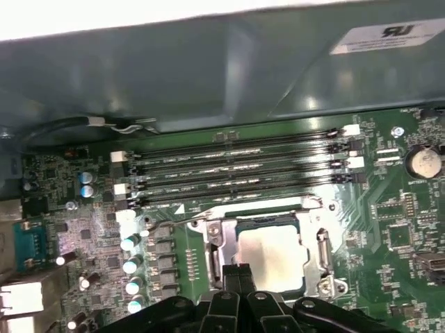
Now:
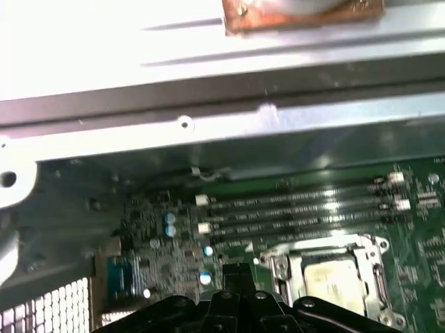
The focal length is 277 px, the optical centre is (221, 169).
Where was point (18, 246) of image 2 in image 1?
out of view
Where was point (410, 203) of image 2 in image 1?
[366, 160]
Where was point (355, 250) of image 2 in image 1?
[298, 214]
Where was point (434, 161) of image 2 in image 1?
[400, 112]
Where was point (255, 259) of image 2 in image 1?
[187, 223]
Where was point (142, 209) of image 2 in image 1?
[57, 167]
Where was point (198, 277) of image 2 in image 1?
[121, 242]
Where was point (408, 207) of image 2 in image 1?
[363, 164]
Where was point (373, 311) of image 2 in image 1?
[313, 279]
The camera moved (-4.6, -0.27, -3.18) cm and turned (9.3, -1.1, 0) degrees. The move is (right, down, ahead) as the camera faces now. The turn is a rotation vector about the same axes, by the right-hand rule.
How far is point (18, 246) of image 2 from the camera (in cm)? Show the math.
In image 1: out of view, so can't triangulate
Estimated depth: about 8.9 cm
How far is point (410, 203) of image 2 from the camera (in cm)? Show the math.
In image 1: (366, 160)
Lens distortion: small
Without the rotation = (366, 160) rotated by (-9.3, 1.1, 0) degrees = (374, 205)
Parallax in x = 374 - 410 = -36 px
Pixels from centre = 374 - 221 = 153 px
Depth = (focal length * move right - pixels from centre * move ahead) / parallax = (277 * (-4.6) - 153 * (-3.18)) / (-36) = (-1274.2 - (-486.54)) / (-36) = -787.66 / (-36) = 21.9 cm
